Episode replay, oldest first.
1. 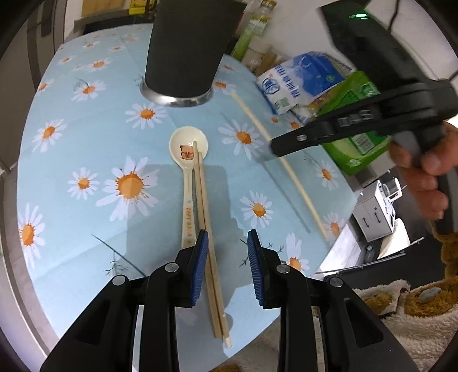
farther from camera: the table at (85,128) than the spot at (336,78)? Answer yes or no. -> No
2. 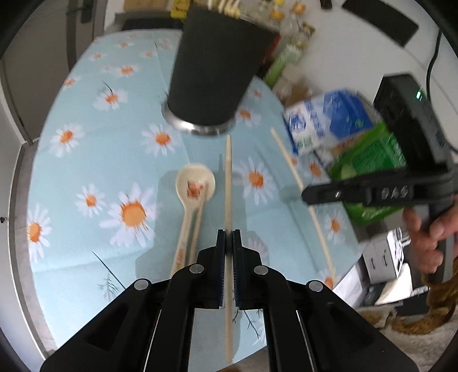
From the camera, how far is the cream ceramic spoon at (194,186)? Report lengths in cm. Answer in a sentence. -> It's about 19.0 cm away.
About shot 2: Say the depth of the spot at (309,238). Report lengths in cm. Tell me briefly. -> Looks like 22.0 cm.
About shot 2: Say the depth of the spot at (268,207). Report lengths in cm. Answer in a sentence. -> It's roughly 21.9 cm from the lens.
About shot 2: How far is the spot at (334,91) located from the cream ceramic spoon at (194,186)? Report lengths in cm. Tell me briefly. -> approx 31.5 cm
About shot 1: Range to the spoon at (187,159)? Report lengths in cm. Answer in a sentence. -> I'd estimate 17.9 cm.
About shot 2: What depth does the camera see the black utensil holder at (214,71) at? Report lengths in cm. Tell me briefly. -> Close to 15.6 cm.
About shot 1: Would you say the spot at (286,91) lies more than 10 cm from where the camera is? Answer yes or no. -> Yes
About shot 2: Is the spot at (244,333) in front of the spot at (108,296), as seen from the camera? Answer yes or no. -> No
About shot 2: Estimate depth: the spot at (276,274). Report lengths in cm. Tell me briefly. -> Estimated at 7.4 cm.
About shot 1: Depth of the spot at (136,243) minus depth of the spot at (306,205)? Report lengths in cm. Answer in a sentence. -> That's about -8.8 cm.
